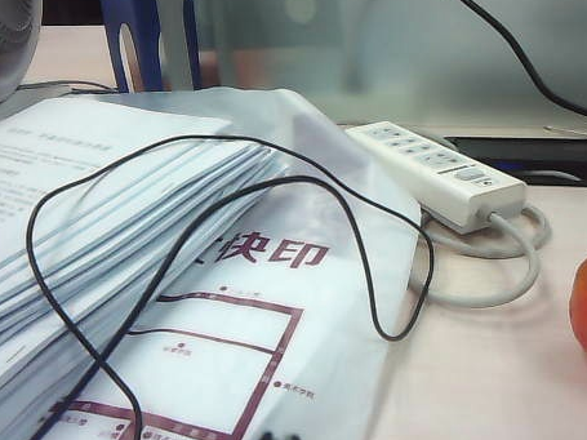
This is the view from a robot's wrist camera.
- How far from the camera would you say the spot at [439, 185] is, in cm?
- about 44.1 cm
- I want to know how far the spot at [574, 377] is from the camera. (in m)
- about 0.313 m
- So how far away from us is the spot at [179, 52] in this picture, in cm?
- about 55.5 cm
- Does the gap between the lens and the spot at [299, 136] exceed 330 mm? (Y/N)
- Y
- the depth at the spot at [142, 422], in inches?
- about 10.9 in
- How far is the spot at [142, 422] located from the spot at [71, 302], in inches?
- about 2.8 in
